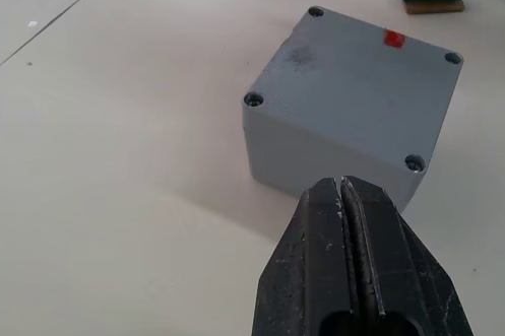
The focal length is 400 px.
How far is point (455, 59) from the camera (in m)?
0.180
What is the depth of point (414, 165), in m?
0.148
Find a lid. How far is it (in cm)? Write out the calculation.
Location: (354, 76)
Opposite edges: (272, 59), (444, 116)
Span in the image = √((444 - 272)² + (116 - 59)²) = 181 px
Real span ≈ 7.4 cm
Distance from the camera = focal length × real span / span in the image = 400 × 7.4 / 181 = 16.4 cm
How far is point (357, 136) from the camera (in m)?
0.149
